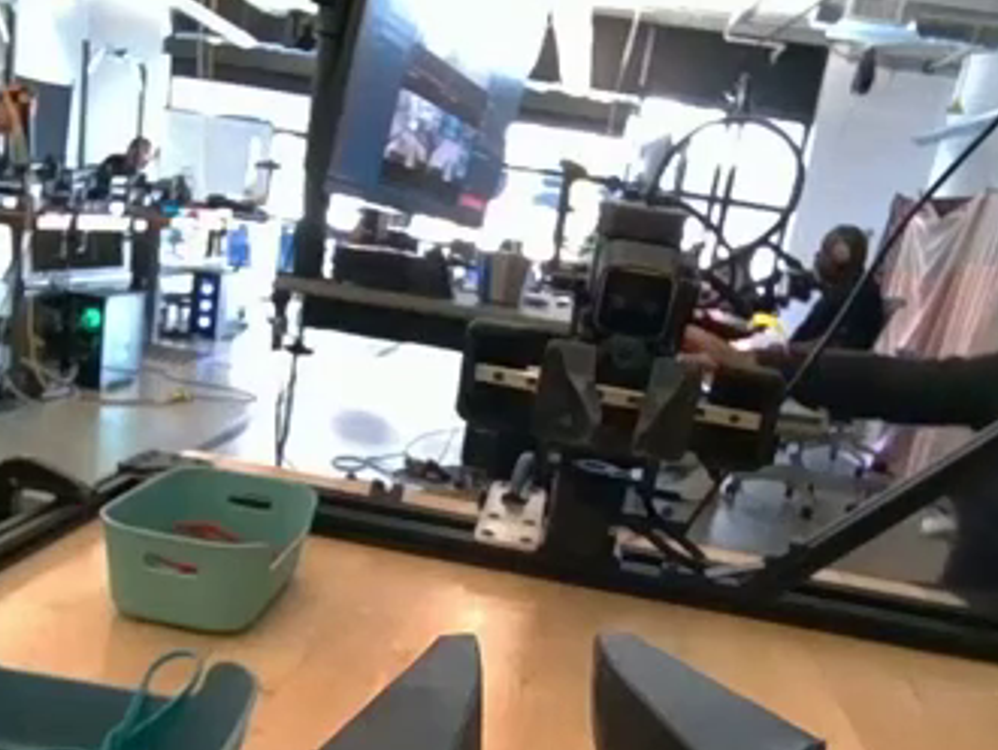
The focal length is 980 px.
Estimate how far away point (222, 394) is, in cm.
478.5
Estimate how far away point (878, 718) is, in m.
0.605
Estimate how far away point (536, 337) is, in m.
0.583
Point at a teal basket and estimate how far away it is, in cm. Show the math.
Pixel: (201, 585)
Endpoints: (107, 531), (295, 565)
Span in the image = √((295 - 107)² + (565 - 531)²) = 191 px
Physical span ≈ 11.2 cm
Depth = focal length · physical span / span in the image = 980 · 11.2 / 191 = 57.5 cm
